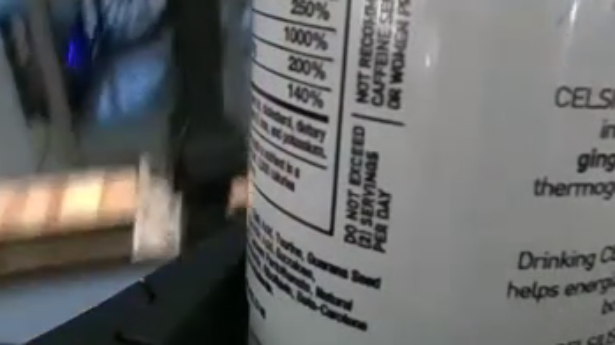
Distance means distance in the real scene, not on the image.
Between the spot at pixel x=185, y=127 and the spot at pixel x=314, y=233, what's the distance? 56.3 cm
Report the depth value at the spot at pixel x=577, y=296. 5.9 cm
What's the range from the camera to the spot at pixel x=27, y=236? 71.1 cm
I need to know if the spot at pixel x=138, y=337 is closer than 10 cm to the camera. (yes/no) yes
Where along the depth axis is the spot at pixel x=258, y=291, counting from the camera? 7.6 cm
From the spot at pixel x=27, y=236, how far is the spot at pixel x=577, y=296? 74.5 cm
